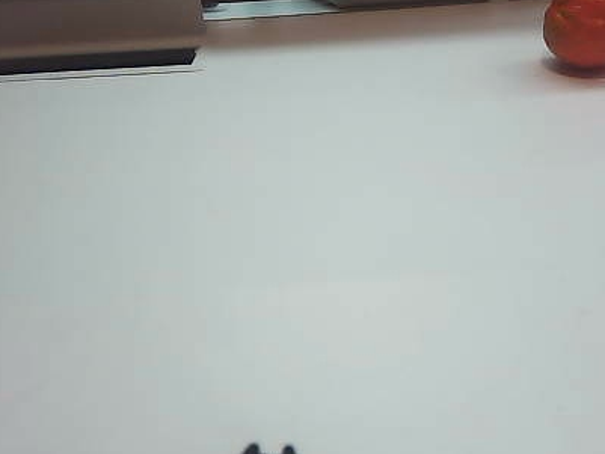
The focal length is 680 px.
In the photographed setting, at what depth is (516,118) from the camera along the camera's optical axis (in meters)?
0.501

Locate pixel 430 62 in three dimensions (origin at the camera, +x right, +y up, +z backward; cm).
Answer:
(11.5, 14.8, -60.8)

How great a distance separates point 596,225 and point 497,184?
0.222ft

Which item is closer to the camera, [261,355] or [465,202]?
[261,355]

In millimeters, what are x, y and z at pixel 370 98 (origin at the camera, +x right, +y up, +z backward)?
(55, 105, -555)

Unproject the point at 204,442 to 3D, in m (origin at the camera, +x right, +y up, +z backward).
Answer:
(-0.039, -0.087, -0.282)

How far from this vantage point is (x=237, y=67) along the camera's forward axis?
641mm

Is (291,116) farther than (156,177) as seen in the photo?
Yes

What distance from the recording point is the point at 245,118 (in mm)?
544

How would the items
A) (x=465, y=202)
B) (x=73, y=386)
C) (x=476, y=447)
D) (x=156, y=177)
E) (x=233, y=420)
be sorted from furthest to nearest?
(x=156, y=177)
(x=465, y=202)
(x=73, y=386)
(x=233, y=420)
(x=476, y=447)

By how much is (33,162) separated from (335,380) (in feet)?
1.032

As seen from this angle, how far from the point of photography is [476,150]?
0.465 metres

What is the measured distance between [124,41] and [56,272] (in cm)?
40.9

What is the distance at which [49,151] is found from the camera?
0.520 metres

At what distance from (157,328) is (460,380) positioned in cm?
14.8

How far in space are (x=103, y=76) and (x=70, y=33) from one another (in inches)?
4.87

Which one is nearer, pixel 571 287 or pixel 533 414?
pixel 533 414

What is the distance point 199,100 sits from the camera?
1.906 ft

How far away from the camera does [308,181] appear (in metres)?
0.449

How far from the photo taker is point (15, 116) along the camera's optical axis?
1.909 ft

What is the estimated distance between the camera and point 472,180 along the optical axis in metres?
0.433

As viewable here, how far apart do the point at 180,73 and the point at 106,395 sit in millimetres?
395

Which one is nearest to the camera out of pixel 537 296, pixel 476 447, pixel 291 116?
pixel 476 447
